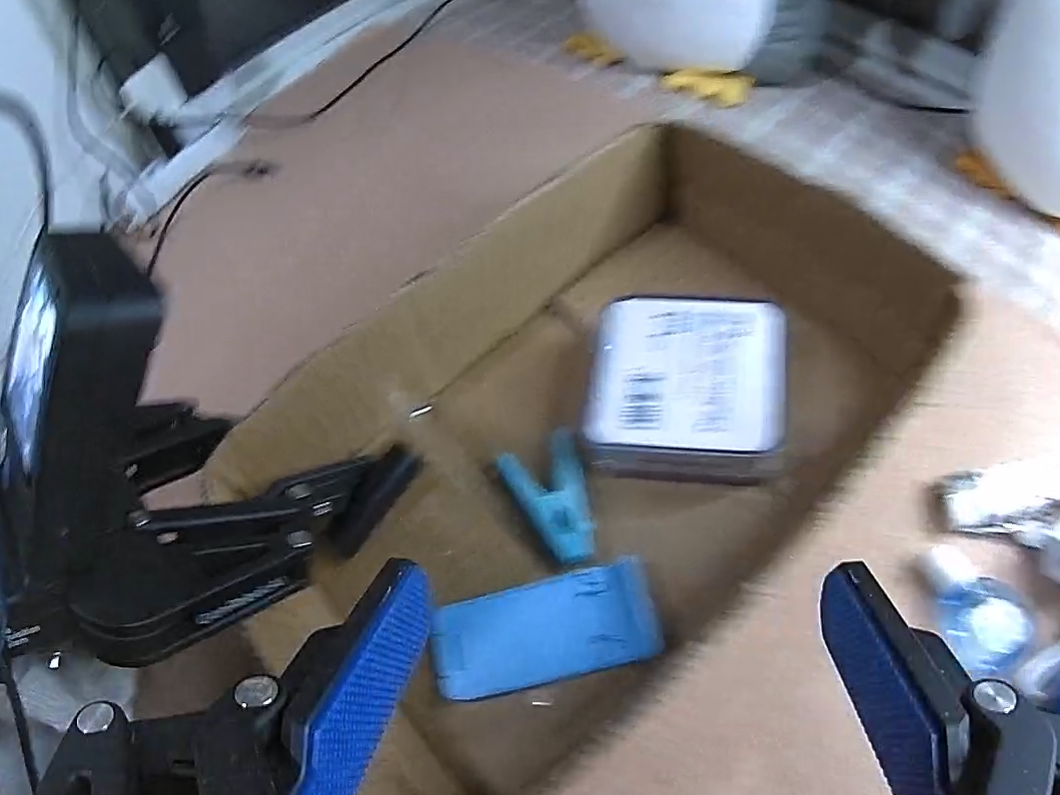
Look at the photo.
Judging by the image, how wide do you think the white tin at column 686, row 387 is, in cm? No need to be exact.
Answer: Roughly 7 cm.
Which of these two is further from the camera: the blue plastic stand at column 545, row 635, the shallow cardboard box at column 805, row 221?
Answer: The shallow cardboard box, by depth.
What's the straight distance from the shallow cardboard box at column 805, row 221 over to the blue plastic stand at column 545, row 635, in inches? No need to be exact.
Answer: ~8 in
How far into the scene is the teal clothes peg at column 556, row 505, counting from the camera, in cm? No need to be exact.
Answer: Its depth is about 22 cm.
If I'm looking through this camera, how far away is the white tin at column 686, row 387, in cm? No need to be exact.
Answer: 22 cm from the camera.
